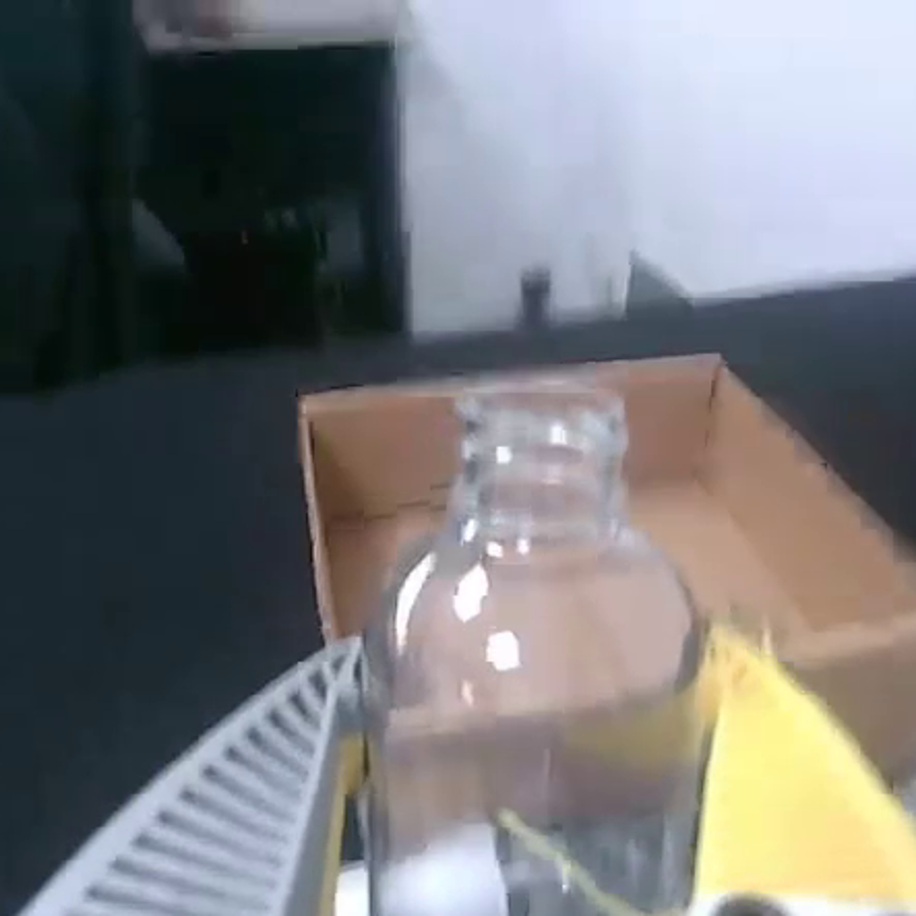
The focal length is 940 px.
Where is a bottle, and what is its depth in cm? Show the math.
Pixel: (536, 718)
Edge pixels: (364, 687), (695, 687)
Size in pixels = 695 - 364 = 331 px
True size ≈ 4.0 cm
Distance from the camera = focal length · true size / size in pixels = 940 · 4.0 / 331 = 11.4 cm
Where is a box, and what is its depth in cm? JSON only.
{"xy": [766, 536], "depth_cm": 35.0}
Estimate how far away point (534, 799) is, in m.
0.11
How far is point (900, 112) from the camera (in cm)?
88.6
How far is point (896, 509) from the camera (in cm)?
36.2
